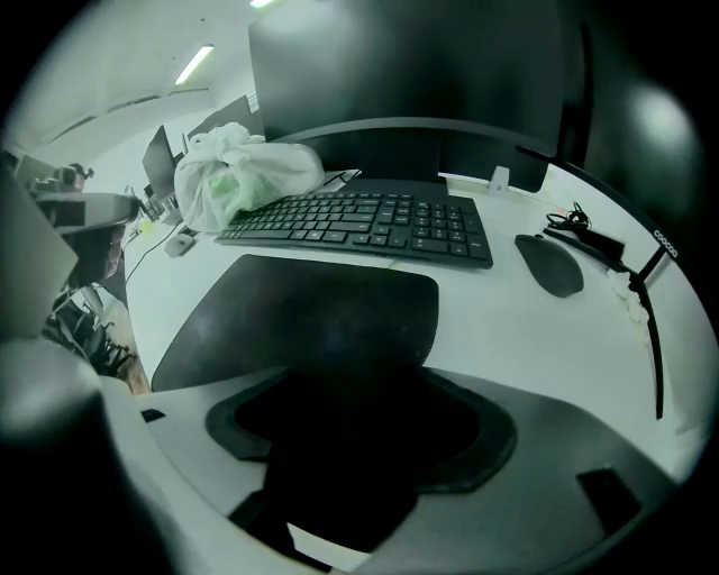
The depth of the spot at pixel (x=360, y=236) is 18.4 cm.
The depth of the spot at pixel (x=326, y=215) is 22.0 cm.
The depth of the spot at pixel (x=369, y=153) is 32.1 cm.
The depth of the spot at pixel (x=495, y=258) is 16.7 cm.
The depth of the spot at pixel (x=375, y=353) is 11.2 cm.
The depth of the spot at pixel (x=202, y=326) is 14.0 cm.
